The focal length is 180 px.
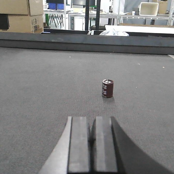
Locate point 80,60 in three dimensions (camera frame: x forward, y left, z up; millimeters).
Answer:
(762, 28, 115)

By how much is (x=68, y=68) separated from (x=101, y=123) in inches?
22.84

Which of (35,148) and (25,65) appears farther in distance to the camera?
(25,65)

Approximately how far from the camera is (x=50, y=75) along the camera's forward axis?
1.977 feet

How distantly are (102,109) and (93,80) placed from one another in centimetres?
16.8

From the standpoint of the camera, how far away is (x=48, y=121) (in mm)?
374

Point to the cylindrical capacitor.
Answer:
[107, 88]

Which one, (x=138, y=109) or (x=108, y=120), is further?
(x=138, y=109)

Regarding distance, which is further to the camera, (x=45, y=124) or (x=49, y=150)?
(x=45, y=124)

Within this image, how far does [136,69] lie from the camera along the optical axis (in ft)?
2.209

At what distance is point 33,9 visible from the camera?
91.5 cm

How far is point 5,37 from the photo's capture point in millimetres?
893

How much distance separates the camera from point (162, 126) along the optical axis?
0.366m

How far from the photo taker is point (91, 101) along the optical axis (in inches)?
17.72

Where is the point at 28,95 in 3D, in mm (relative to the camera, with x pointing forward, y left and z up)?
(471, 151, -23)

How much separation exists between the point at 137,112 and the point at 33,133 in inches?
8.93

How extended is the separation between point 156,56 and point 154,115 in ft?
1.681

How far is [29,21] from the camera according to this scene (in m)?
0.887
